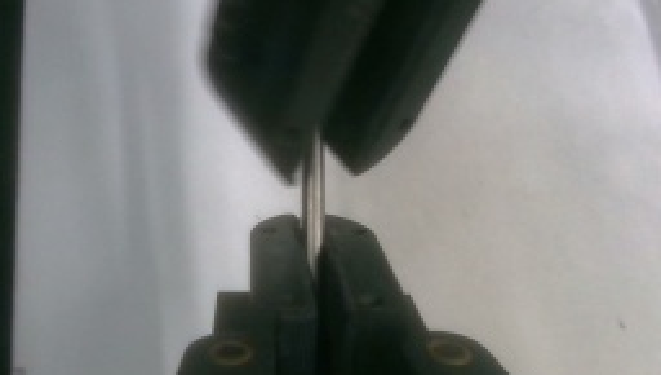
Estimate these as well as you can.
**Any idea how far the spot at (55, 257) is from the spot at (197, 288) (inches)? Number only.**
1.5

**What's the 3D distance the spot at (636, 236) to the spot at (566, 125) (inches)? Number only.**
1.8

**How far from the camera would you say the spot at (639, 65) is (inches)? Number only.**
9.6

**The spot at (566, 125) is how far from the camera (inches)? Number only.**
8.6

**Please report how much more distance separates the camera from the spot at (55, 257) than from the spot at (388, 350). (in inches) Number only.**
2.5

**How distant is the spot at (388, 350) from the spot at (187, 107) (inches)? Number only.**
4.5

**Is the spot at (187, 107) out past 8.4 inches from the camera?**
no

